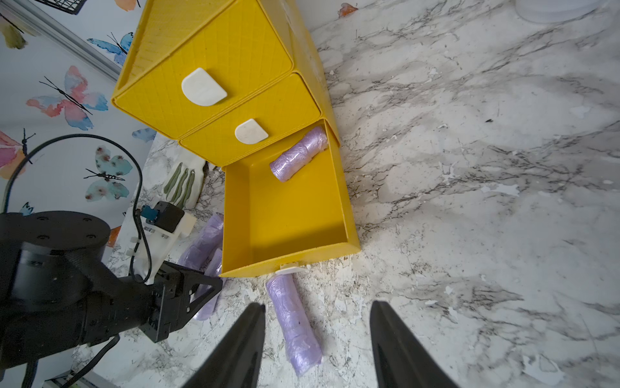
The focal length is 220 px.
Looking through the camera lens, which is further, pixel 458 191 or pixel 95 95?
pixel 95 95

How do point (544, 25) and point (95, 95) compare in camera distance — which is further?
point (95, 95)

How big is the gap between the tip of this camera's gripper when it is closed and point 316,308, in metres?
0.211

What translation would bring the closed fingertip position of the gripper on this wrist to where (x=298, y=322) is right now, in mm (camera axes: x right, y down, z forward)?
(-16, 96, 168)

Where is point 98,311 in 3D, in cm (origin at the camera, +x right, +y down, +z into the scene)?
(-20.3, 10.5, 20.7)

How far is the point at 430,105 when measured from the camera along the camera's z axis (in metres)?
0.311

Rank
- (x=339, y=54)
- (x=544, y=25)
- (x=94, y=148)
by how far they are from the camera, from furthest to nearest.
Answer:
1. (x=94, y=148)
2. (x=339, y=54)
3. (x=544, y=25)

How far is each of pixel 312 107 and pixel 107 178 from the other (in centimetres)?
68.9

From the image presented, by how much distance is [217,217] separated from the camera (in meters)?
0.382

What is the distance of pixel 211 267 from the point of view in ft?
1.151

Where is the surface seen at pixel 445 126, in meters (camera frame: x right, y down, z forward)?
(0.180, -0.082, 0.291)

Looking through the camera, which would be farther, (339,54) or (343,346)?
(339,54)

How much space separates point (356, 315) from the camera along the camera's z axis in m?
0.263

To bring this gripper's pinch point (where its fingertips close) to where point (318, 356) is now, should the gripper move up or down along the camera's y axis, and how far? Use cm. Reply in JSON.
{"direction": "down", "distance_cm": 12.3}

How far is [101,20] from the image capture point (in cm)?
52.3

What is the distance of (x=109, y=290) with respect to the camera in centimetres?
20.9

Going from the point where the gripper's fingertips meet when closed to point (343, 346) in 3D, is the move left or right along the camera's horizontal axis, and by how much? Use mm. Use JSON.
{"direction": "right", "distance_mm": 38}

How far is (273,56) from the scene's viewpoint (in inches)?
8.30

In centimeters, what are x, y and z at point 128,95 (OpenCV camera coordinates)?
(-18.8, -9.3, 22.3)

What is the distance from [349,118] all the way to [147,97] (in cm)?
27.5

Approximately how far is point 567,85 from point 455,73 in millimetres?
116

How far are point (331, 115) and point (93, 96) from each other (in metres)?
0.703

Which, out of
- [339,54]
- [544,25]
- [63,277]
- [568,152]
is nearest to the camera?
[63,277]

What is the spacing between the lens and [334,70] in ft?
1.390

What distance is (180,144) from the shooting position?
29.2 centimetres

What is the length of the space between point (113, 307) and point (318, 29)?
0.571 metres
